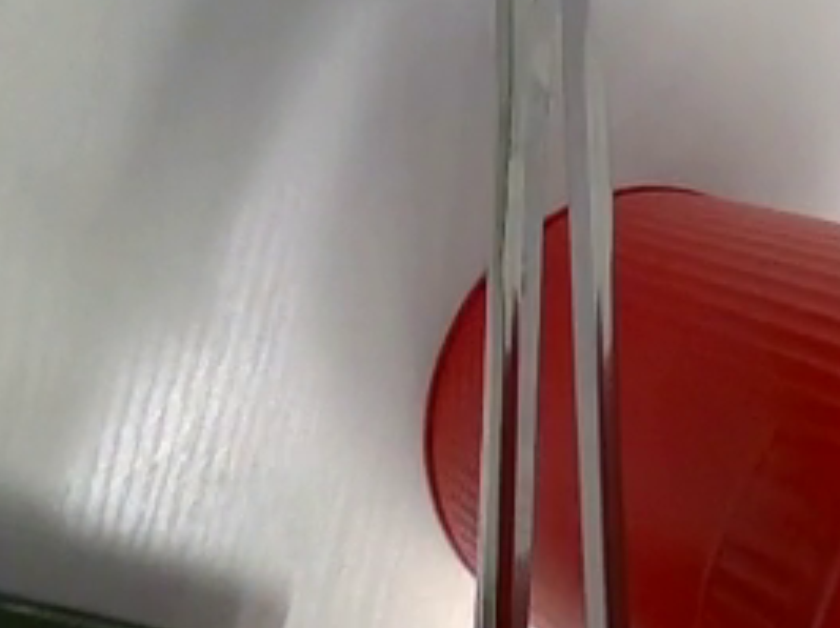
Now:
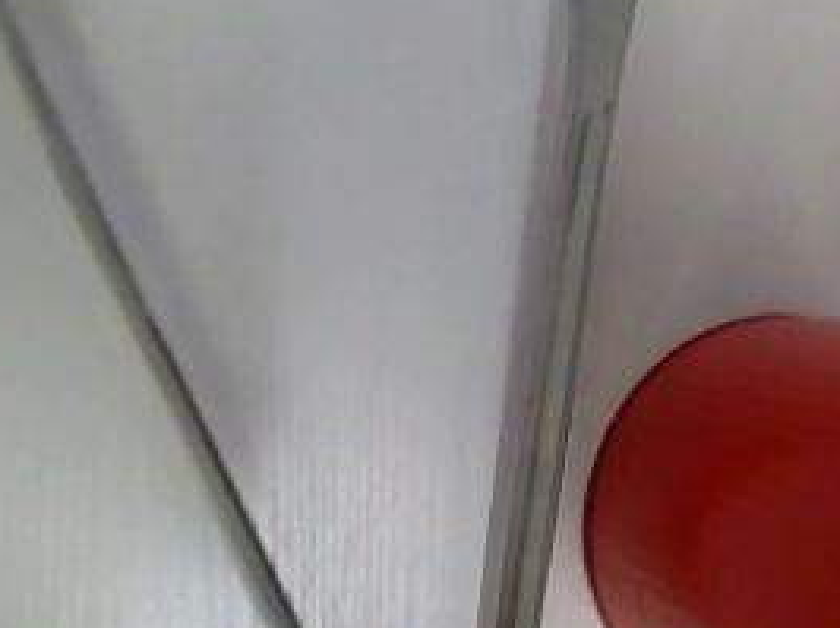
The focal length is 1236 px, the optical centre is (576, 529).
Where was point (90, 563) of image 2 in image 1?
[301, 455]
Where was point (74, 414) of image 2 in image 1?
[324, 304]
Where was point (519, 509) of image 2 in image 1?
hidden
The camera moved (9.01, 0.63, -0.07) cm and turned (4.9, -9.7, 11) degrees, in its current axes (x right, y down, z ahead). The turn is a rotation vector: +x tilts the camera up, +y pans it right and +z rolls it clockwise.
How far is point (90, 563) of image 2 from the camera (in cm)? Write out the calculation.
Match in image 1: (301, 455)
Lens distortion: small
Corrected for the turn = (301, 455) rotated by (-4.9, 9.7, -11) degrees = (515, 594)
Shift in x = 515 - 90 = 425 px
Pixels from centre = 515 - 576 = -61 px
Depth = (focal length * move right - pixels from centre * move ahead) / shift = (1236 * 9.01 - (-61) * (-0.07)) / 425 = (11136.36 - 4.27) / 425 = 11132.09 / 425 = 26.2 cm
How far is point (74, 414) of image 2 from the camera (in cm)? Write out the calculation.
Match in image 1: (324, 304)
Lens distortion: small
Corrected for the turn = (324, 304) rotated by (-4.9, 9.7, -11) degrees = (510, 446)
Shift in x = 510 - 74 = 436 px
Pixels from centre = 510 - 576 = -66 px
Depth = (focal length * move right - pixels from centre * move ahead) / shift = (1236 * 9.01 - (-66) * (-0.07)) / 436 = (11136.36 - 4.62) / 436 = 11131.74 / 436 = 25.5 cm
